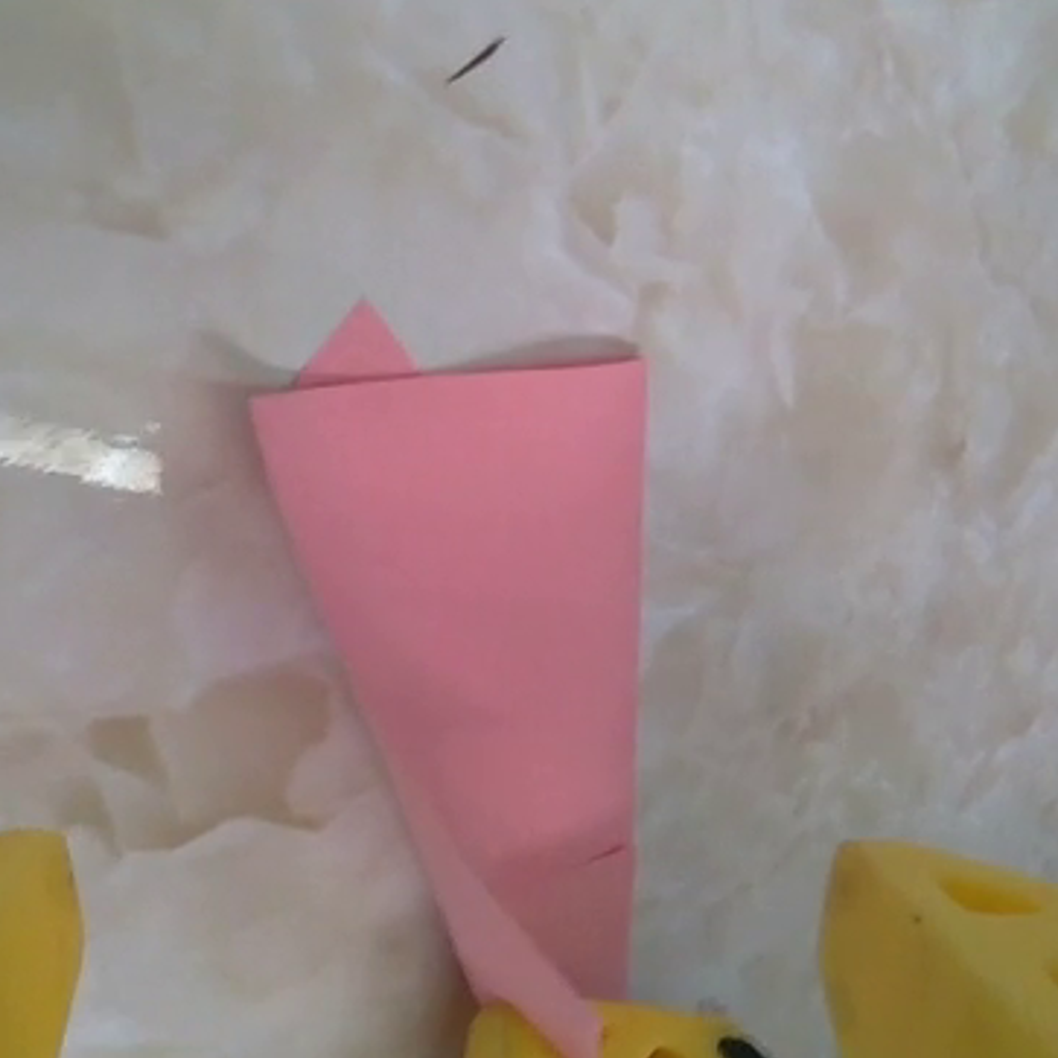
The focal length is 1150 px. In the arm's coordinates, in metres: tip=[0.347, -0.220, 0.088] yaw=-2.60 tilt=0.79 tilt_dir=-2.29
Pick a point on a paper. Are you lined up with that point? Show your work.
Paper: at (459, 508)
Going straight down, the gripper lands at: (51, 640)
Offset right in the image ≈ 0.068 m
Offset up in the image ≈ 0.006 m
Image right, in the arm's axes = (cos(yaw), sin(yaw)) = (cos(-2.60), sin(-2.60)) = (-0.857, -0.516)
Image up, in the arm's axes = (-sin(yaw), cos(yaw)) = (0.516, -0.857)
Move = offset right × image right + offset up × image up = 0.068 × (-0.857, -0.516) + 0.006 × (0.516, -0.857) = (-0.055, -0.040) m
Target = tip + move = (0.347, -0.220) + (-0.055, -0.040) = (0.292, -0.260) m
Distance to move = √((-0.055)² + (-0.040)²) = 0.068 m
Lined up (within 0.02 m)? 0.068 ≥ 0.02, so no
